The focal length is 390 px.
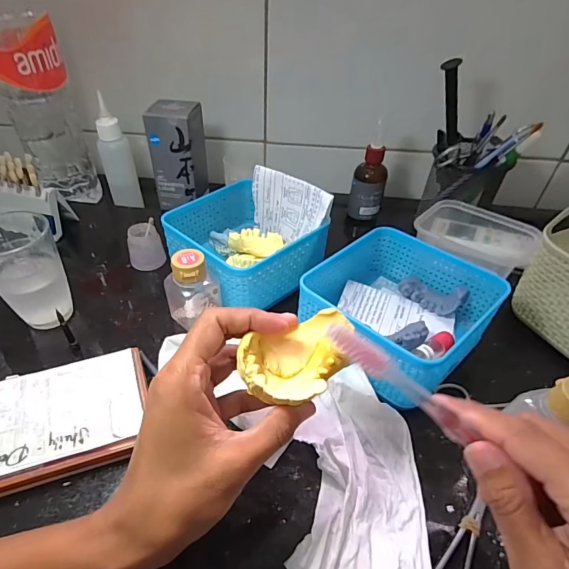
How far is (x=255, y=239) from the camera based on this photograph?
429 millimetres

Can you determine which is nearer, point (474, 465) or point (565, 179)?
point (474, 465)

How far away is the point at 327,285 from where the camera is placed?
378mm

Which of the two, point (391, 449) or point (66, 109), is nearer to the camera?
point (391, 449)

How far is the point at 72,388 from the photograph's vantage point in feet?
0.926

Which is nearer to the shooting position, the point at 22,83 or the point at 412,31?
the point at 22,83

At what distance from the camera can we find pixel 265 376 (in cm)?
21.4

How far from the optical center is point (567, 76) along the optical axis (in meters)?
0.570

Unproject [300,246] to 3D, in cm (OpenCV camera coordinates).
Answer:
(1.2, -3.1, 38.9)

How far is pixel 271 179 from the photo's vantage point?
1.409 ft

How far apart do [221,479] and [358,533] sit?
0.112 meters

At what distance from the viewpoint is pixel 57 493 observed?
239mm

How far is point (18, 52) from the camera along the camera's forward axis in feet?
1.474

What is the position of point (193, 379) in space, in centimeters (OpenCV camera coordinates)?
(-4.8, 5.1, 19.2)

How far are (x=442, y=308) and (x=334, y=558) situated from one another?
0.794 feet

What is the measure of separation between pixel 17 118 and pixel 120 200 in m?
0.142

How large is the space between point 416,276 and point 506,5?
17.03 inches

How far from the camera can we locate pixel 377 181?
54.1cm

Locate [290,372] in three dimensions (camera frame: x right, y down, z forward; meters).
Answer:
(0.002, 0.055, 0.226)

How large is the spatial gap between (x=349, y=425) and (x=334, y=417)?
0.014 metres

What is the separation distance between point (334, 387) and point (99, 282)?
1.656 feet

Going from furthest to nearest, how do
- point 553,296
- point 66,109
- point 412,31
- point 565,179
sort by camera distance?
point 412,31, point 565,179, point 66,109, point 553,296

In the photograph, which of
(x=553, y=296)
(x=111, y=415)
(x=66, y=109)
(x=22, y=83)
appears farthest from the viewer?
(x=66, y=109)
